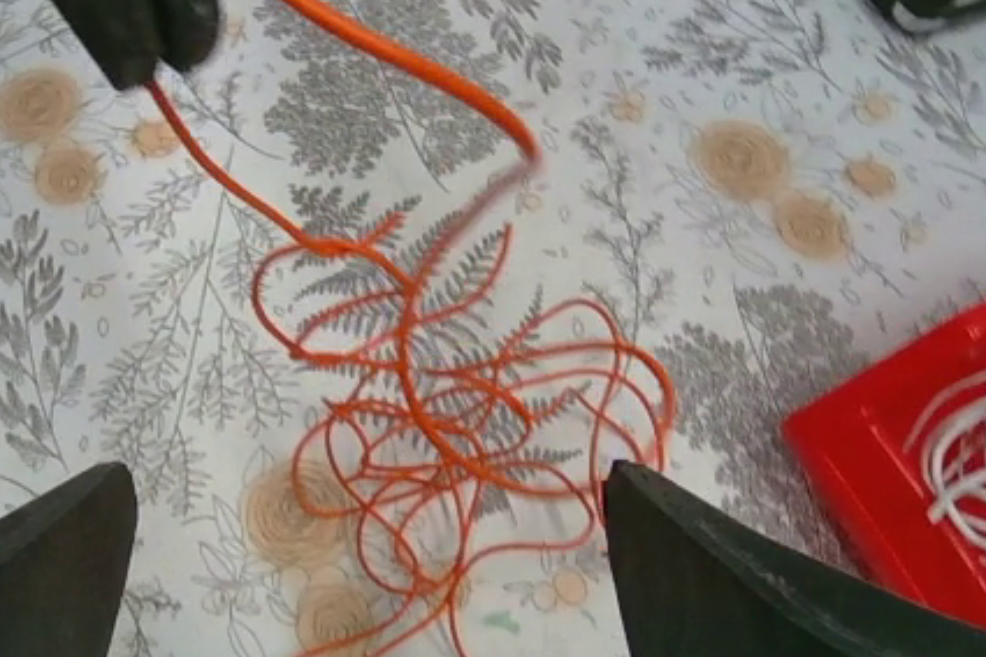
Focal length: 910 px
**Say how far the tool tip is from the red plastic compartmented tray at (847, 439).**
~0.214 meters

